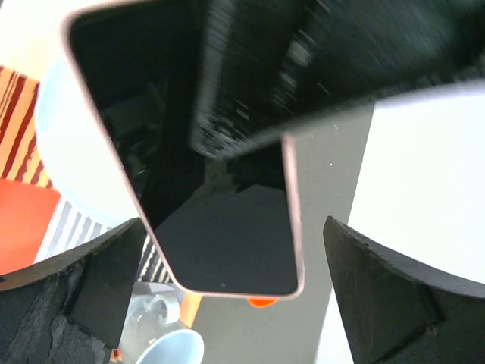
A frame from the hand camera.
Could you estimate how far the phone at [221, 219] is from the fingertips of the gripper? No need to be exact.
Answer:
15 millimeters.
